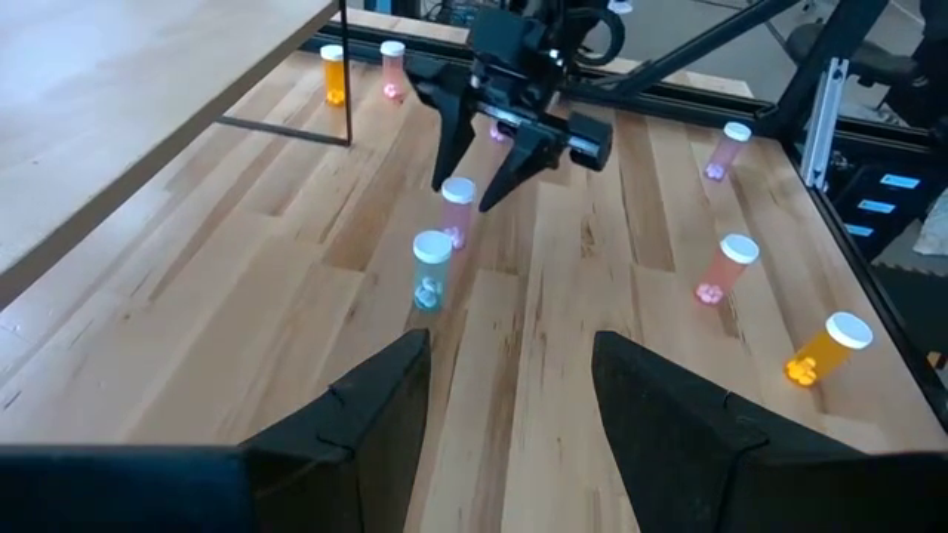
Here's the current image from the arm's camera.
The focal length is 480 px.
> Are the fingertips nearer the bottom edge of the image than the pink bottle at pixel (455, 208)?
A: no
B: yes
B
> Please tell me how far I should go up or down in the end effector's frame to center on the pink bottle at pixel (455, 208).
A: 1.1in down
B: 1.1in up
A
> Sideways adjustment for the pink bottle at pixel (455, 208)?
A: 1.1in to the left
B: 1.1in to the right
A
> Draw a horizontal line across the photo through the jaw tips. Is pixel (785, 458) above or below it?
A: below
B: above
A
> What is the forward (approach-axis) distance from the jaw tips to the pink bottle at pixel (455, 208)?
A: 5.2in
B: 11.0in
B
